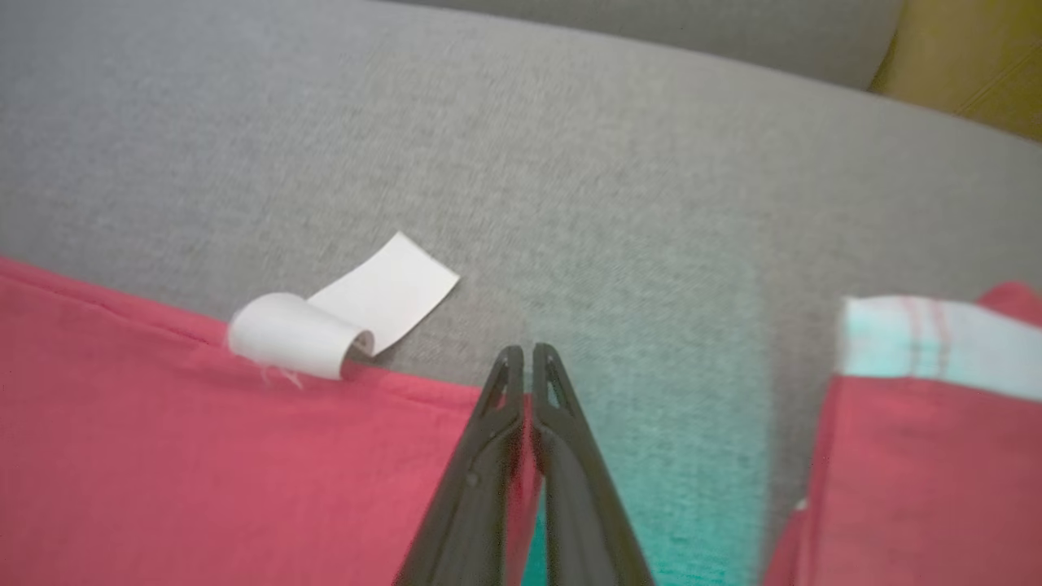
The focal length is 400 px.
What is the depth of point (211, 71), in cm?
15.3
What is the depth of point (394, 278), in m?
0.115
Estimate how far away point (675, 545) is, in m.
0.095
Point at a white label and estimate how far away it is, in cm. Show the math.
Pixel: (343, 322)
Endpoints: (252, 359), (447, 268)
Size in the image = √((447 - 252)² + (359 - 268)²) = 215 px
Physical size ≈ 5.5 cm
Distance = focal length · physical size / size in the image = 400 · 5.5 / 215 = 10.2 cm
